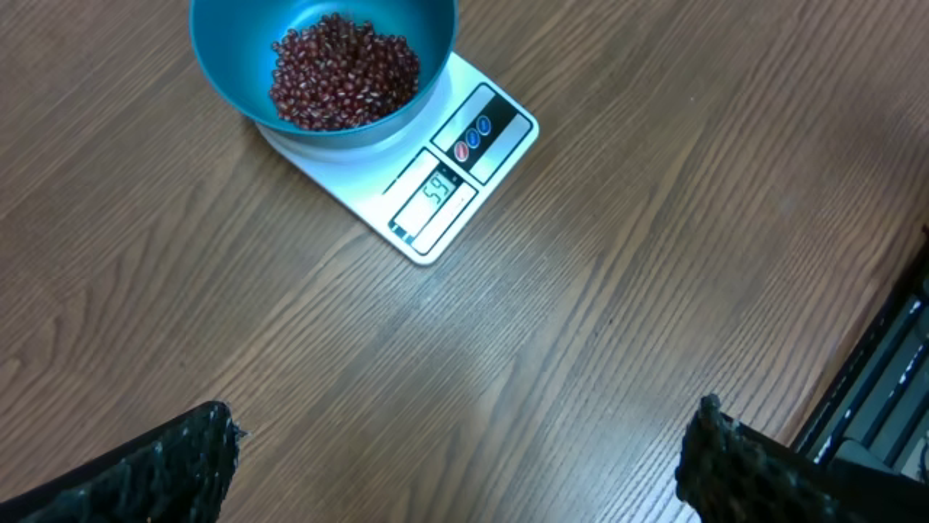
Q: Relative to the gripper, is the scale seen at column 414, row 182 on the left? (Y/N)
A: Y
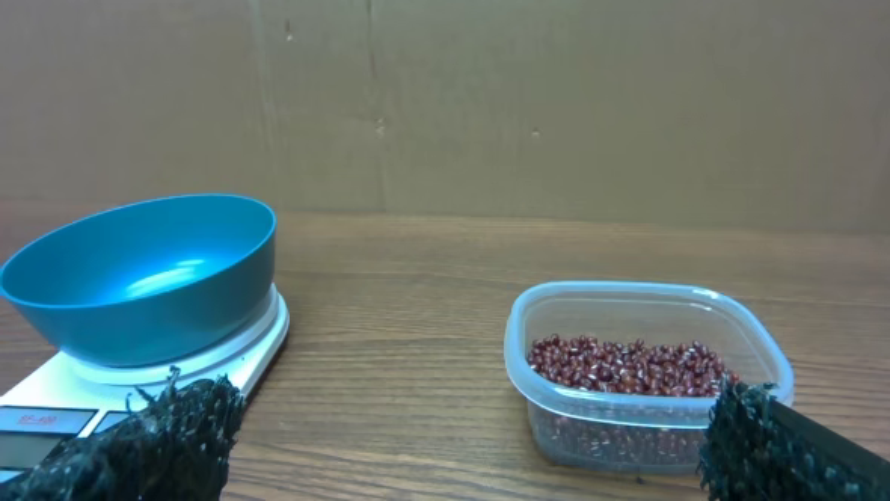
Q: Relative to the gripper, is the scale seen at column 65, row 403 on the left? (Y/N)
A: Y
